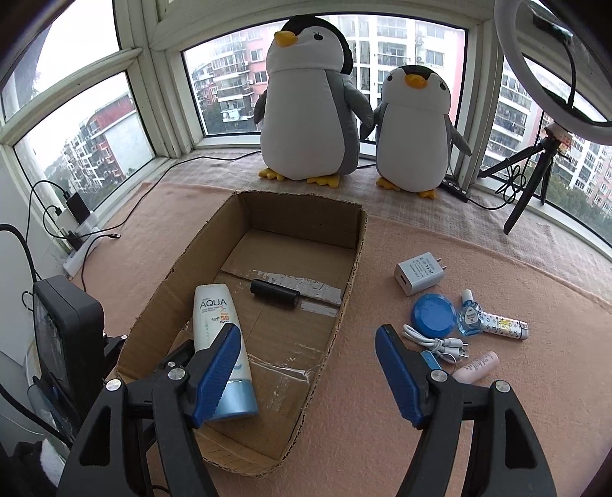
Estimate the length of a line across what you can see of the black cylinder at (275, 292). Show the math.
True size ~ 5.4 cm
Endpoints: (250, 285), (298, 300)
Apparent size = sqrt((298 - 250)**2 + (300 - 285)**2) = 50 px
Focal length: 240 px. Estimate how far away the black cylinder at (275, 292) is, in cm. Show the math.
Depth = focal length * true size / apparent size = 240 * 5.4 / 50 = 25.9 cm
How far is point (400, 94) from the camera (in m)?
0.246
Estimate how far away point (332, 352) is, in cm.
21.2
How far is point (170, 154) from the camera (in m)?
0.543
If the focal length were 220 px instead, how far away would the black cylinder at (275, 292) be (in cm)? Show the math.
Depth = focal length * true size / apparent size = 220 * 5.4 / 50 = 23.8 cm
